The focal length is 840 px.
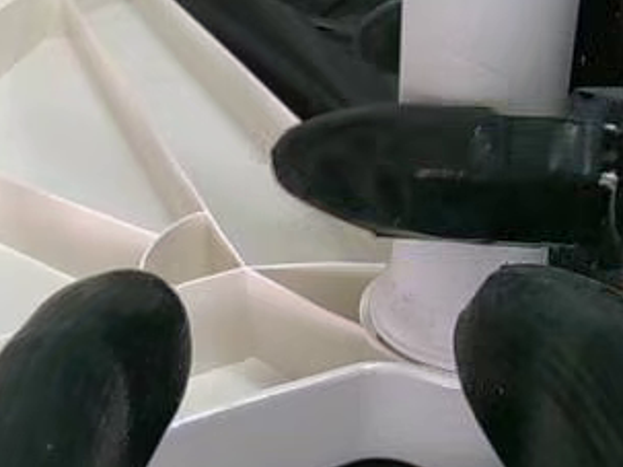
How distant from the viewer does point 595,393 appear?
0.071 meters

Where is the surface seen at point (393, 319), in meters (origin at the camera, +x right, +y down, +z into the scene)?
(0.019, 0.021, 0.203)

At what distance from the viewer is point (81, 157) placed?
0.322 metres

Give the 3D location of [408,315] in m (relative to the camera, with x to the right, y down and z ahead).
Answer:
(0.022, 0.020, 0.199)

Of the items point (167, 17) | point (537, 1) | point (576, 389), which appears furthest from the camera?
point (167, 17)

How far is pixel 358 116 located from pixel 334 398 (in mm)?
66

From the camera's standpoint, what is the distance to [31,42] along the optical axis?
42.7cm

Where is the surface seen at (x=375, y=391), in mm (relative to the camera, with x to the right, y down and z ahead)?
(15, 38, 201)

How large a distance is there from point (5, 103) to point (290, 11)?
0.186 m

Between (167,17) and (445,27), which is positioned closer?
(445,27)

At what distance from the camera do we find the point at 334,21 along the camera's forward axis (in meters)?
0.484

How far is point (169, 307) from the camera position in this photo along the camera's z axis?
3.80 inches

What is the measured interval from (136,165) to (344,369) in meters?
0.148

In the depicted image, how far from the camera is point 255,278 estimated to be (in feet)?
0.716

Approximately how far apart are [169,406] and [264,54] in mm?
369

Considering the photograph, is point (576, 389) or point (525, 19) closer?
point (576, 389)

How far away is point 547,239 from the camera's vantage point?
0.537ft

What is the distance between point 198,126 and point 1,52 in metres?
0.137

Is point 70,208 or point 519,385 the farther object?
point 70,208

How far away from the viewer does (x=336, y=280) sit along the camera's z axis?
0.746ft

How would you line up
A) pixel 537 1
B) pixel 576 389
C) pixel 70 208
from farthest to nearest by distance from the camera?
pixel 70 208, pixel 537 1, pixel 576 389

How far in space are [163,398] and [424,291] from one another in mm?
108

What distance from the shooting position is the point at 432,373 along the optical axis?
0.640 feet
